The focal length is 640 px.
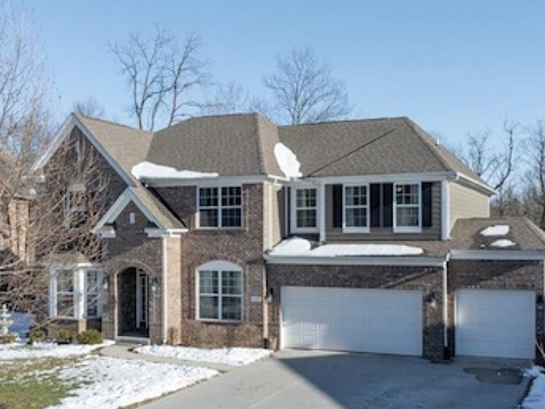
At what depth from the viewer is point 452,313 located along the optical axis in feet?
64.0

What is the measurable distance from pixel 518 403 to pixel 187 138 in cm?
1479

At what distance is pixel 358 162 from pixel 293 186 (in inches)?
95.8

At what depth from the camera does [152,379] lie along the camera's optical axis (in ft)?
52.6

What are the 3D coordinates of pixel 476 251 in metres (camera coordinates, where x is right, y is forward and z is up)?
(6.02, 19.07, -1.38)

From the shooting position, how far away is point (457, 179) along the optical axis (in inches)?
822

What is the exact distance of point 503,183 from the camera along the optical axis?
47154 millimetres

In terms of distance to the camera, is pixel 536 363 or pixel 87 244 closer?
pixel 536 363

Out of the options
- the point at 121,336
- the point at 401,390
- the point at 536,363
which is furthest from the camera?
the point at 121,336

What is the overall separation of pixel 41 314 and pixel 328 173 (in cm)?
1106

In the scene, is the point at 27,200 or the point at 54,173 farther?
the point at 54,173

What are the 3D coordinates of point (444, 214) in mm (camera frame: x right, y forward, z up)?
(5365, 20116, -323)

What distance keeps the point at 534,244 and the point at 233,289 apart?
9423mm

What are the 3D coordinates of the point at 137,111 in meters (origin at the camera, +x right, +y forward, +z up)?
(-10.70, 50.49, 7.32)

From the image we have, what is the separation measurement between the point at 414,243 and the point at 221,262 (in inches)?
249

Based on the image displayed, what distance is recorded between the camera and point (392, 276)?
19507mm

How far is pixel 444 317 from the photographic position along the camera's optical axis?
1894 centimetres

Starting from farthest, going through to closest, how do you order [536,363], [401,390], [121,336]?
1. [121,336]
2. [536,363]
3. [401,390]

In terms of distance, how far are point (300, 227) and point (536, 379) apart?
8.98 metres

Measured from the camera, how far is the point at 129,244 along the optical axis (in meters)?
21.5

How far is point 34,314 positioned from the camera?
71.3 feet

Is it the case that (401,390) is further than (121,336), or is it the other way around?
(121,336)

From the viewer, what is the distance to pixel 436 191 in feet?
66.8
